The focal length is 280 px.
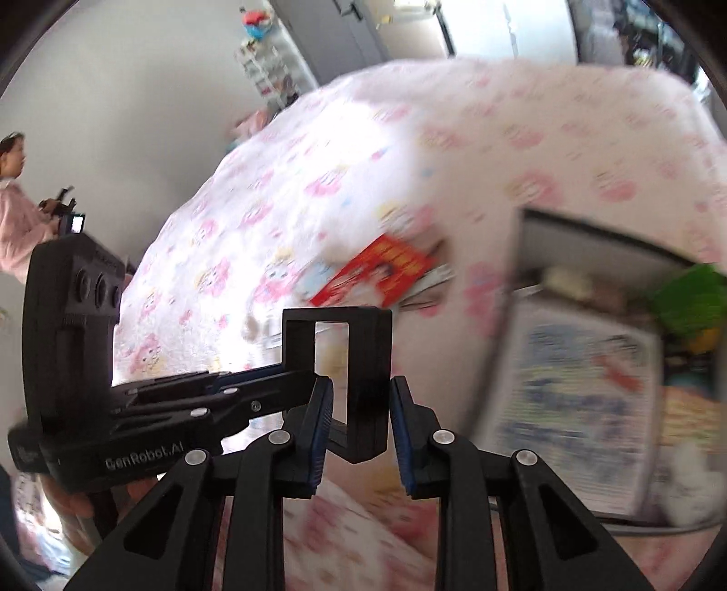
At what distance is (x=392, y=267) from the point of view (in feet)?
1.159

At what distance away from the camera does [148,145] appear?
1.315m

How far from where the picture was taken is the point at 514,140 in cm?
40.3

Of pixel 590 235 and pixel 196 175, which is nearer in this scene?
pixel 590 235

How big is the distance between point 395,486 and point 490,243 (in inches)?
11.82

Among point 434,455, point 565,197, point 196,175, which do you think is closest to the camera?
point 434,455

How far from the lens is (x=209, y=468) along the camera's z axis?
0.063 metres

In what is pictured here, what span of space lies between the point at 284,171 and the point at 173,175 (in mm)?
1656

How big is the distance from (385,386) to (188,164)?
7.570ft

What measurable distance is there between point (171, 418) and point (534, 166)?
1.755ft

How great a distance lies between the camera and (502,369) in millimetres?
220

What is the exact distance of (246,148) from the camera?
33.95 inches

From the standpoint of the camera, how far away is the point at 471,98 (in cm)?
52.1

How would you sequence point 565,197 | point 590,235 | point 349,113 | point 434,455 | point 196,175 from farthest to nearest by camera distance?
point 196,175 → point 349,113 → point 565,197 → point 590,235 → point 434,455

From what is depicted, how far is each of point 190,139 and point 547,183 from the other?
7.508ft

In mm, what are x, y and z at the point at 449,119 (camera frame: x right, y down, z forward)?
(191, -410, 477)

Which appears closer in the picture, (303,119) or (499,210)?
(499,210)

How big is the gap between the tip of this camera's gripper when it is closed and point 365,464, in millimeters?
170

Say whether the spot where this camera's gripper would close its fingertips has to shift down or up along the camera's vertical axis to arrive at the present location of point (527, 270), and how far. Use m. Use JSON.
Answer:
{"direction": "up", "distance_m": 0.080}

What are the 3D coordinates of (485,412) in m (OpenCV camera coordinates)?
(0.104, 0.084, 0.207)

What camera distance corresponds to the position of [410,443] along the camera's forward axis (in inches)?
3.00

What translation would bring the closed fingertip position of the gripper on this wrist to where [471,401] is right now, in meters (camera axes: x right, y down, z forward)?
(0.106, 0.051, 0.117)

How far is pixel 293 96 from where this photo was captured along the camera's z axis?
6.139 feet

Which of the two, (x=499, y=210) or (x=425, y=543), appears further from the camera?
(x=499, y=210)

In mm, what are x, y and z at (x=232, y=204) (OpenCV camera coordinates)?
(-331, -275, 638)

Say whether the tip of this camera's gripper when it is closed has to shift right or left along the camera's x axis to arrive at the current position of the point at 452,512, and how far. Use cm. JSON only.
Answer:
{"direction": "right", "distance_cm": 2.0}

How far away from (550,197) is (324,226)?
36.5 cm
